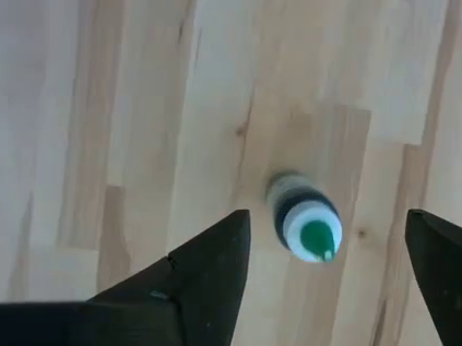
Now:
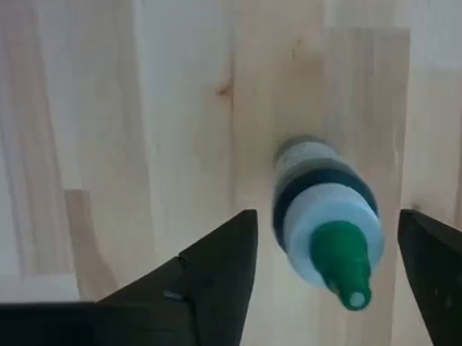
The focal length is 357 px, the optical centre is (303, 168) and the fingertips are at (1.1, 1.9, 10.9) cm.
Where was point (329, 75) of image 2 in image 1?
[314, 132]
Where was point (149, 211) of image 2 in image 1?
[168, 209]
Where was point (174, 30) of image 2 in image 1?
[213, 84]
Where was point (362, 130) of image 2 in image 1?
[332, 172]
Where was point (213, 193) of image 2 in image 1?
[218, 203]
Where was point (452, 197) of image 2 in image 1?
[388, 228]
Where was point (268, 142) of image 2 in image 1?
[266, 171]
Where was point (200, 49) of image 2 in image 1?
[229, 100]
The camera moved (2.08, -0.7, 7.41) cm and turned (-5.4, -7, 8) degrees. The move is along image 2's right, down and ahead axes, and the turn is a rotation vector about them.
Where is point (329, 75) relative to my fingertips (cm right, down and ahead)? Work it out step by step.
Match in image 1: (314, 132)
Lens distortion: small
With the camera's turn undone = (314, 132) rotated by (5.4, 7, -8) degrees = (351, 93)
Disparity in x = 351 - 329 = 22 px
Pixels from centre = 351 - 303 = 48 px
Depth = (focal length · move right - pixels from centre · move ahead) / disparity = (357 · 2.08 - 48 · 7.41) / 22 = (742.56 - 355.68) / 22 = 386.88 / 22 = 17.6 cm
Right of the camera = (x - centre x) · depth / focal length = (329 - 303) · 17.6 / 357 = 1.3 cm
Down from the camera = (y - centre y) · depth / focal length = (75 - 168) · 17.6 / 357 = -4.6 cm
Offset = (right, down, depth) - fingertips = (1.3, -4.6, 17.6) - (1.1, 1.9, 10.9) = (0.2, -6.5, 6.7) cm
Between the fingers? no
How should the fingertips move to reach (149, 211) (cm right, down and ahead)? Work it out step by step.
Match in image 1: (168, 209)
Lens distortion: small
With the camera's turn undone = (168, 209) rotated by (5.4, 7, -8) degrees = (221, 189)
Disparity in x = 221 - 149 = 72 px
Pixels from centre = 221 - 303 = -82 px
Depth = (focal length · move right - pixels from centre · move ahead) / disparity = (357 · 2.08 - (-82) · 7.41) / 72 = (742.56 - (-607.62)) / 72 = 1350.18 / 72 = 18.8 cm
Right of the camera = (x - centre x) · depth / focal length = (149 - 303) · 18.8 / 357 = -8.1 cm
Down from the camera = (y - centre y) · depth / focal length = (211 - 168) · 18.8 / 357 = 2.3 cm
Offset = (right, down, depth) - fingertips = (-8.1, 2.3, 18.8) - (1.1, 1.9, 10.9) = (-9.2, 0.4, 7.9) cm
Between the fingers? no
